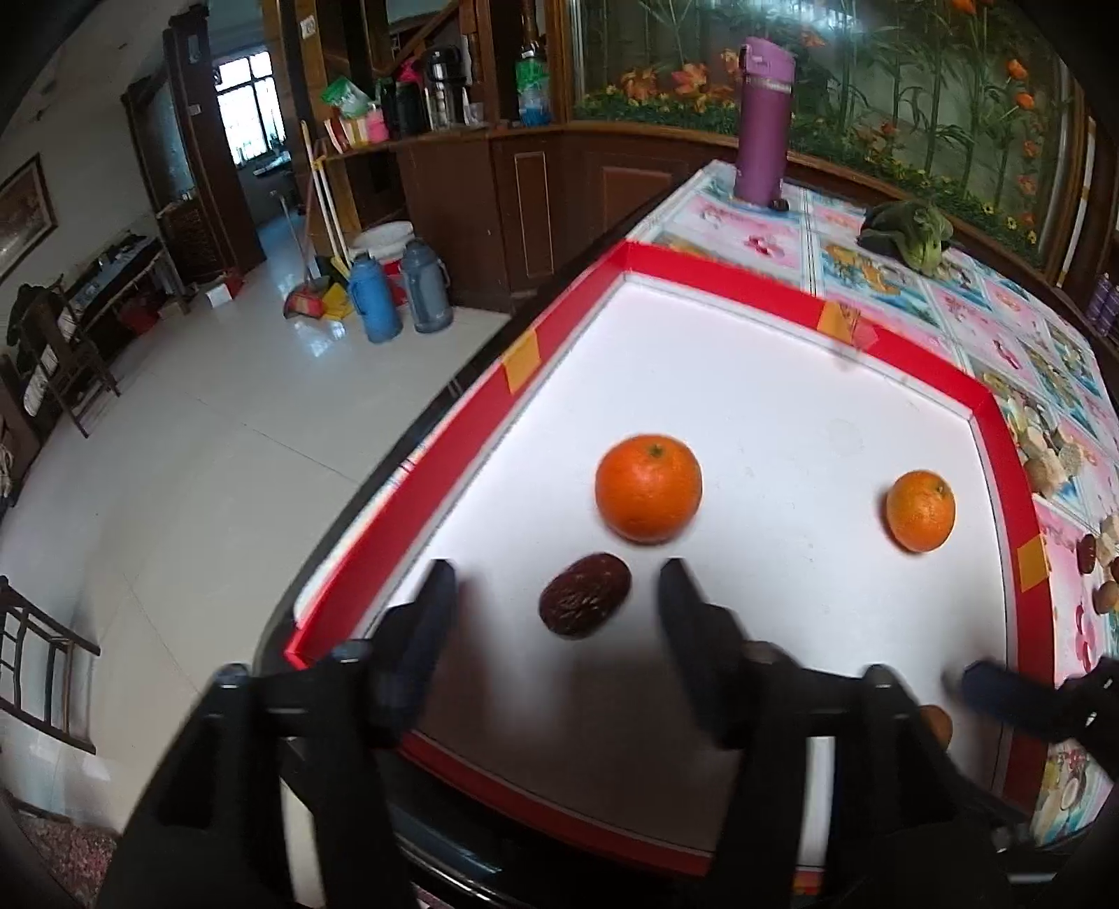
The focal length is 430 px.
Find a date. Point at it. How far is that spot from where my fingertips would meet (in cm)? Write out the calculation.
Where the fingertips would meet: at (553, 572), depth ≈ 13.1 cm
Date: at (585, 605), depth ≈ 11.3 cm
Ahead = object depth - fingertip depth = 11.3 - 13.1 = -1.8 cm
Right of the fingertips ≈ 0.9 cm
Down from the fingertips ≈ 0.5 cm
Straight-line distance = sqrt(ahead^2 + right^2 + down^2) = sqrt((-1.8)^2 + 0.9^2 + 0.5^2) = 2.1 cm
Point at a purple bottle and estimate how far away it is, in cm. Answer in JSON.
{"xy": [764, 123], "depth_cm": 33.4}
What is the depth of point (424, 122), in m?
1.17
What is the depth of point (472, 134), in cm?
105.7
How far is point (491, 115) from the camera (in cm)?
111.8
